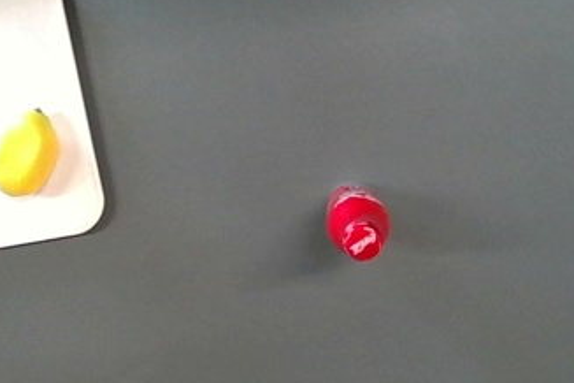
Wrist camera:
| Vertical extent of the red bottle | 16cm |
